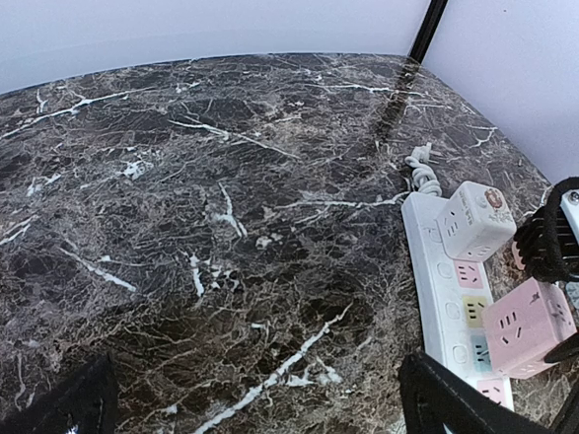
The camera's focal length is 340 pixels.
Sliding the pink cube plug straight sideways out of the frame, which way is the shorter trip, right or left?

Right

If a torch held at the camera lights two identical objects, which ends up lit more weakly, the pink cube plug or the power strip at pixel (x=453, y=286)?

The power strip

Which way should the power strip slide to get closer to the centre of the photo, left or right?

Left

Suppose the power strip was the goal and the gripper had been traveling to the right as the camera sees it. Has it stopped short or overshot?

Stopped short

